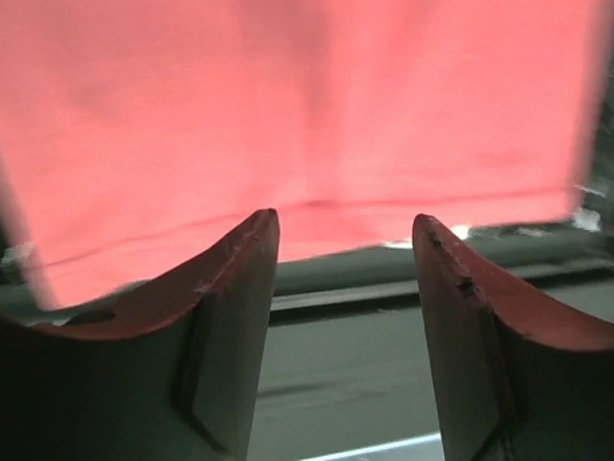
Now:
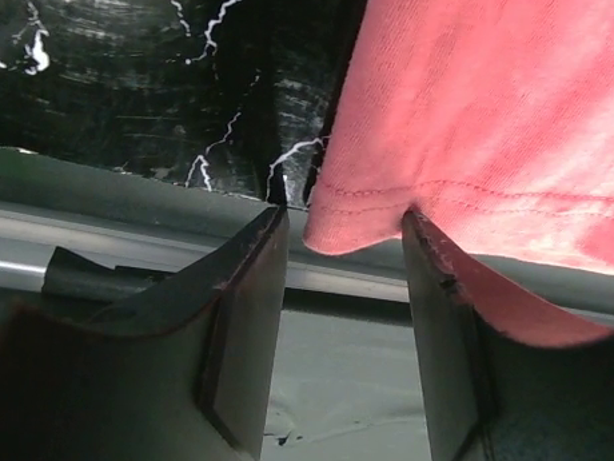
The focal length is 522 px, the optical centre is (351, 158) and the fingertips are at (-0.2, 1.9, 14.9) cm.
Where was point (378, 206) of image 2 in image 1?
[81, 268]
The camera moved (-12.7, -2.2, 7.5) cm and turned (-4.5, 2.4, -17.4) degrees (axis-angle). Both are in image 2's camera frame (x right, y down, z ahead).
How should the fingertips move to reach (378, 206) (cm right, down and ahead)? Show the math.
Match in image 1: (81, 268)
Lens distortion: small
Without the rotation = (81, 268) rotated by (4.5, -2.4, 17.4) degrees = (40, 139)
Disparity in x = 40 - 378 = -338 px
Pixels from centre = 40 - 351 = -311 px
Depth = (focal length * move right - pixels from centre * move ahead) / disparity = (522 * (-12.7) - (-311) * 7.5) / (-338) = (-6629.4 - (-2332.5)) / (-338) = -4296.9 / (-338) = 12.7 cm
Right of the camera = (x - centre x) * depth / focal length = (378 - 351) * 12.7 / 522 = 0.7 cm
Down from the camera = (y - centre y) * depth / focal length = (206 - 158) * 12.7 / 522 = 1.2 cm
From the fingertips = (right, down, depth) - fingertips = (0.7, 1.2, 12.7) - (-0.2, 1.9, 14.9) = (0.9, -0.7, -2.2) cm
Is that point where the fingertips would close? no
